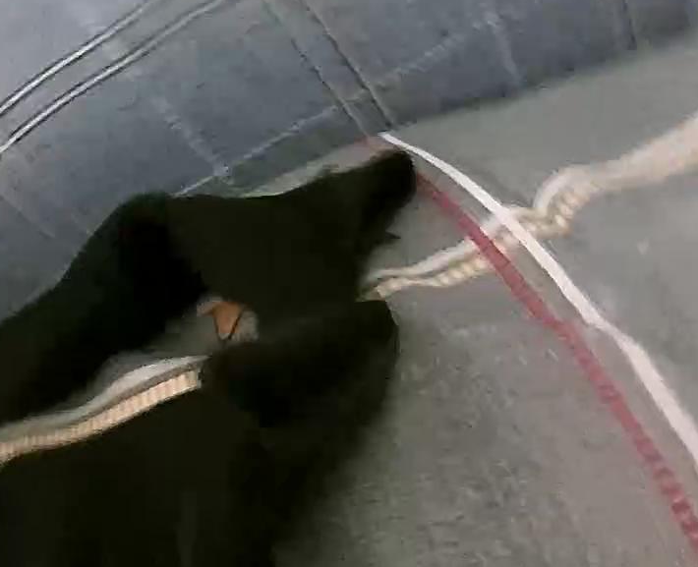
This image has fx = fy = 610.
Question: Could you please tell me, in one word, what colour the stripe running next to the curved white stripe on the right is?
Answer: Red

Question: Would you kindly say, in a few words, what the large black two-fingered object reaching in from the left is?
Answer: A gripper

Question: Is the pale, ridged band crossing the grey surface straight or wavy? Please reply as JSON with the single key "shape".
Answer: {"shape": "wavy"}

Question: what is distance of the point at (x=399, y=57) to the camera
Answer: 276 mm

